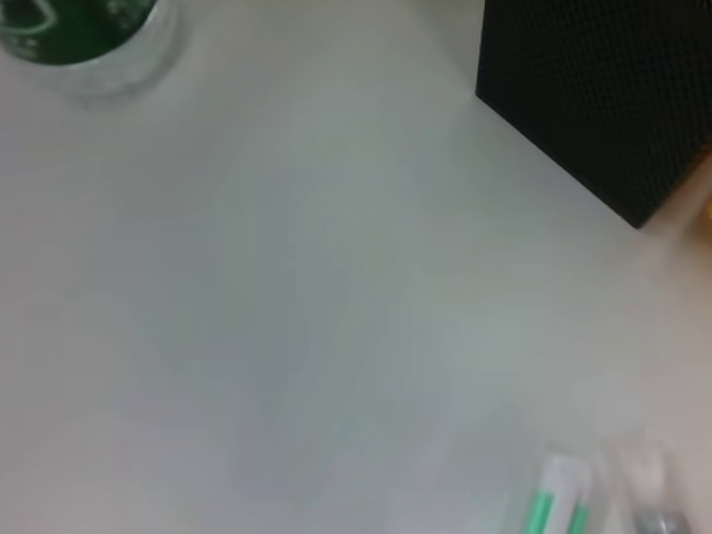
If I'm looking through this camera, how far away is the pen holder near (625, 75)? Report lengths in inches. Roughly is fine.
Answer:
About 8 in
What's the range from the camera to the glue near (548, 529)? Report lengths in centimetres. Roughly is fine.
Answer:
About 24 cm
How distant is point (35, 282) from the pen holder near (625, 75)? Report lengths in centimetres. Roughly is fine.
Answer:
About 19 cm
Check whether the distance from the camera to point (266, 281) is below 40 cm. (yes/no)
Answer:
Yes
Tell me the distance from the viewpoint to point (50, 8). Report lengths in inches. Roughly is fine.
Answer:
About 9 in
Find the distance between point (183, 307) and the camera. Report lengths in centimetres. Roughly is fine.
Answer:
About 27 cm
